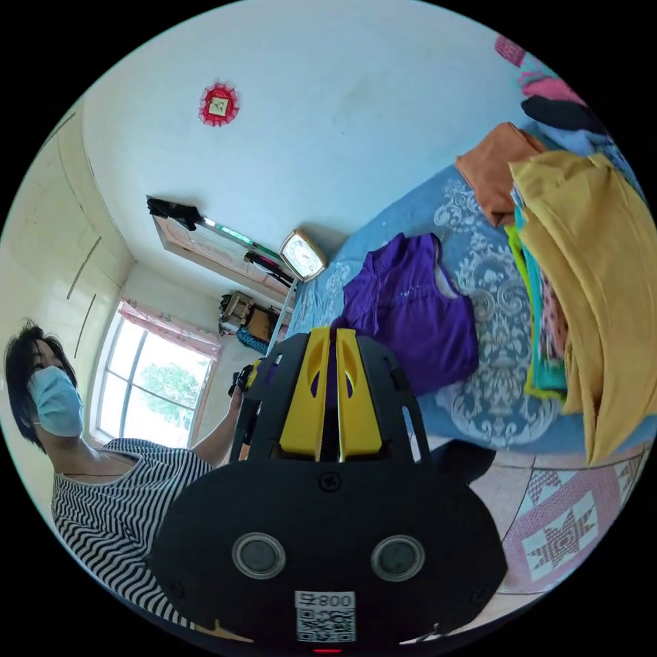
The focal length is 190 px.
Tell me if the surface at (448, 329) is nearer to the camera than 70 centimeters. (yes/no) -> Yes.
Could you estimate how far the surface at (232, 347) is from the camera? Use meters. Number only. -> 3.936
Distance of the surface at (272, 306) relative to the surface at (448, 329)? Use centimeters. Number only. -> 336.4
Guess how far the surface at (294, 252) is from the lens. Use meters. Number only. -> 1.773
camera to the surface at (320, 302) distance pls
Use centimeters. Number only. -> 145.4
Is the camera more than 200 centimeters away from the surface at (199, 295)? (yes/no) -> Yes.
